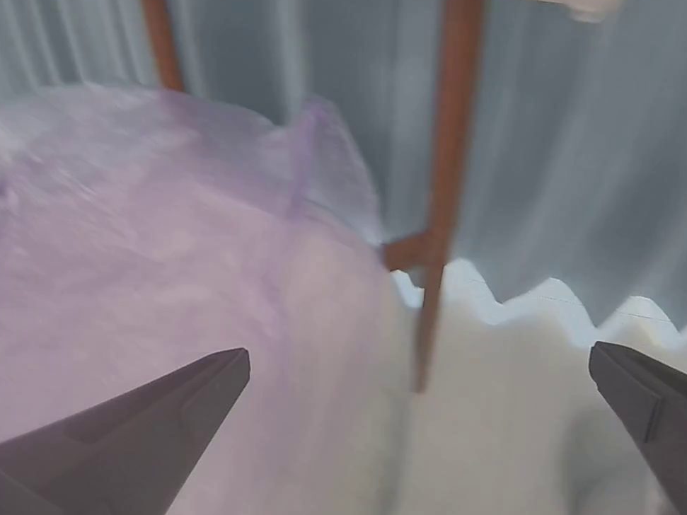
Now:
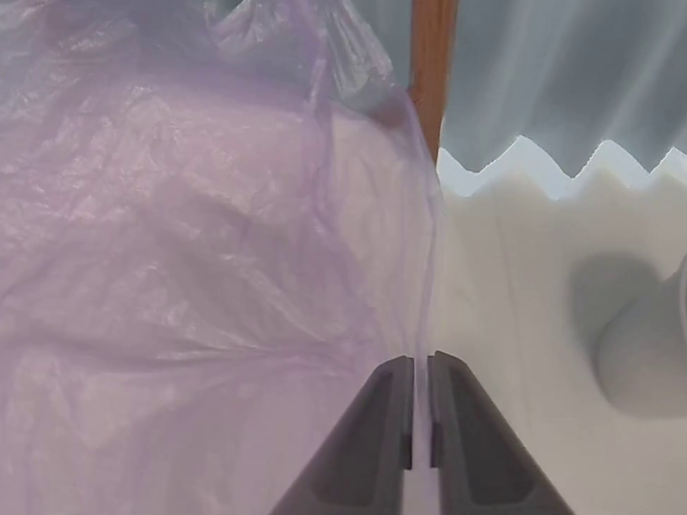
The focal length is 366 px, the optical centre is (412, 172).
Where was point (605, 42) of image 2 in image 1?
[639, 204]
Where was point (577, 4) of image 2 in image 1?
[618, 166]
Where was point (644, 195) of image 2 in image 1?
[673, 352]
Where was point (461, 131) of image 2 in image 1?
[492, 264]
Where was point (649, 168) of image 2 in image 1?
[680, 326]
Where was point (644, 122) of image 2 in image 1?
[680, 284]
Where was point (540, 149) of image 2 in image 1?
[572, 294]
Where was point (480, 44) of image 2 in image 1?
[519, 193]
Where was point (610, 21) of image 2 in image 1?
[645, 186]
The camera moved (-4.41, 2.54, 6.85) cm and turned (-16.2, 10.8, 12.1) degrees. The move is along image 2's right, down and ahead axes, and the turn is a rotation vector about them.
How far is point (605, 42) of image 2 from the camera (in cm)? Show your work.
Same point in image 1: (639, 204)
Lens distortion: too large to triangulate
Depth by eye ≈ 47.2 cm
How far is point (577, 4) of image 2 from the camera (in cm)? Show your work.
Same point in image 1: (618, 166)
Lens distortion: too large to triangulate
Depth by eye ≈ 47.2 cm
